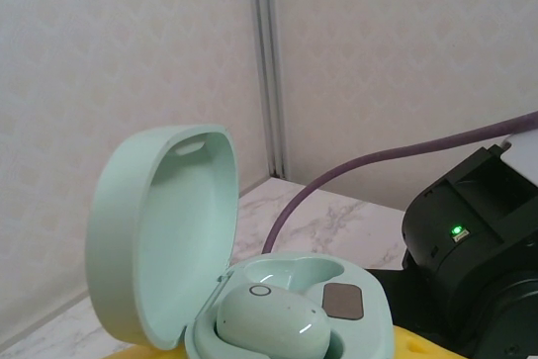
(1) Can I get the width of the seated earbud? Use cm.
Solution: 1.2 cm
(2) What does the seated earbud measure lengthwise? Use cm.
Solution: 2.1 cm
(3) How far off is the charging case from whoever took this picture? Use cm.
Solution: 8.1 cm
